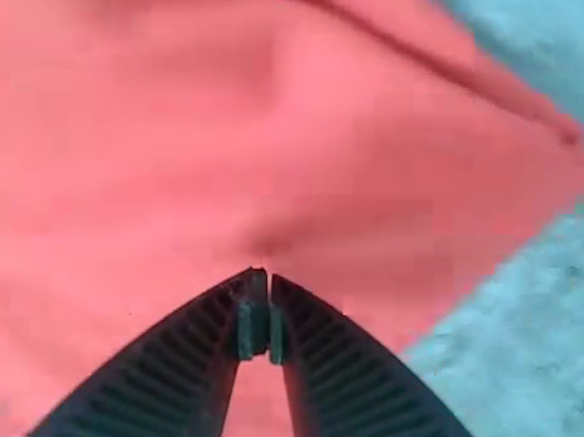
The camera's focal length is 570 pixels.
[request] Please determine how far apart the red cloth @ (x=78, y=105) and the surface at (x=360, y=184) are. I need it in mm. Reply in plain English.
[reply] Straight-line distance, the red cloth @ (x=78, y=105) to the surface at (x=360, y=184): 68 mm.
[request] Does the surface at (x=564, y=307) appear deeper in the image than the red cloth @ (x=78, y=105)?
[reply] yes
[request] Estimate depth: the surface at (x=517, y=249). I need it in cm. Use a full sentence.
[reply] Measured from the camera, the surface at (x=517, y=249) is 14.4 cm away.
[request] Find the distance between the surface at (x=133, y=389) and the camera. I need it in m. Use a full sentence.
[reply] The surface at (x=133, y=389) sits 0.093 m from the camera.
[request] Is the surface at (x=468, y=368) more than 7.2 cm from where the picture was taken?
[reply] yes
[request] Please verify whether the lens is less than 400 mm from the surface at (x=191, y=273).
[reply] yes
